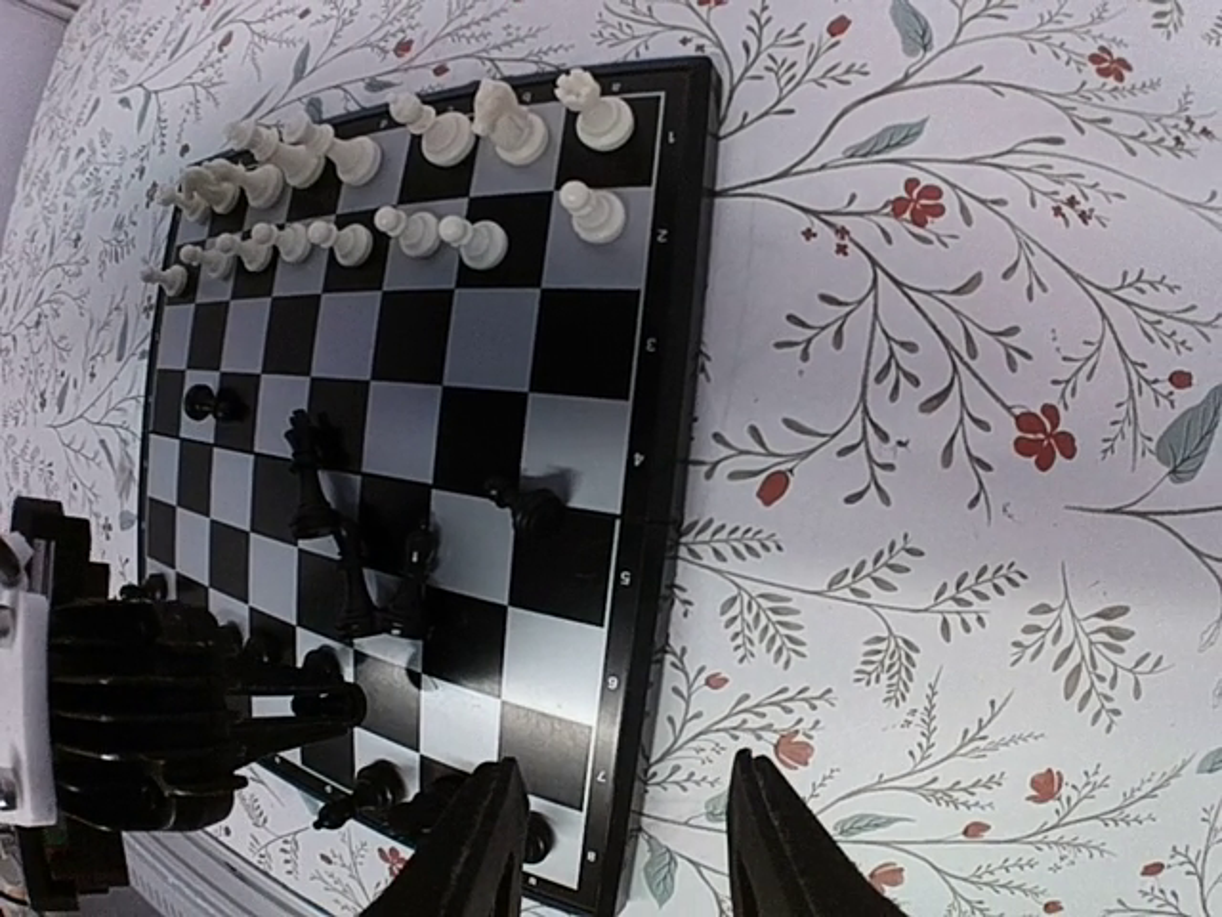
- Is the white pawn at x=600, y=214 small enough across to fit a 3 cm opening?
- Yes
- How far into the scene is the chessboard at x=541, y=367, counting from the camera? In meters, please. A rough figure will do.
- About 0.19 m
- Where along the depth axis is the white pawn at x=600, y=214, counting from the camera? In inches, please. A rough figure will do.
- About 7 in
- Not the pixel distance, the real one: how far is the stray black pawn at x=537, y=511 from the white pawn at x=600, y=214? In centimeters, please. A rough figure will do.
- About 8 cm
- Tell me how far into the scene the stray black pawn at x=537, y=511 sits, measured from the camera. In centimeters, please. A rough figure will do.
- About 17 cm
